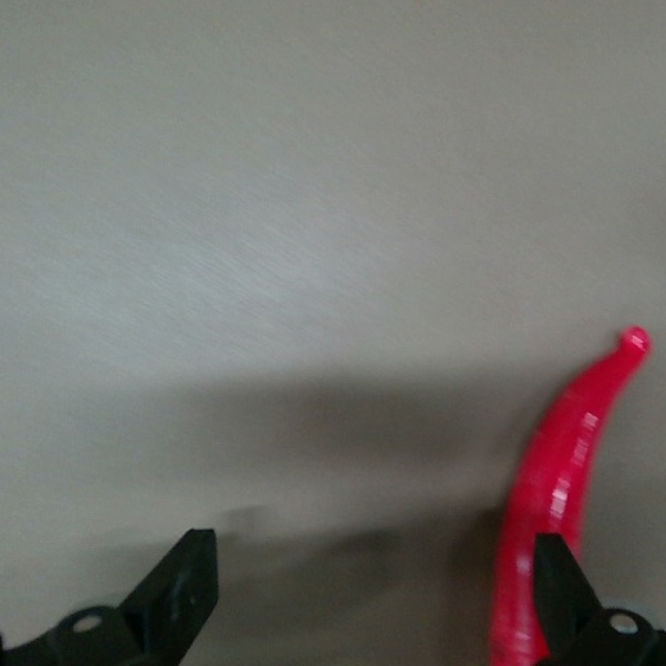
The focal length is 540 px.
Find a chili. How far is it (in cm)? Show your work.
Location: (566, 458)
Edge pixels: (515, 479), (583, 502)
Size in pixels = √((583 − 515)² + (502 − 479)²) = 72 px
Physical size ≈ 2.3 cm
Distance from the camera = focal length × physical size / size in pixels = 540 × 2.3 / 72 = 17.2 cm
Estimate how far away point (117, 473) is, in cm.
16.8
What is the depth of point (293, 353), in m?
0.179
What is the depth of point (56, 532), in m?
0.164
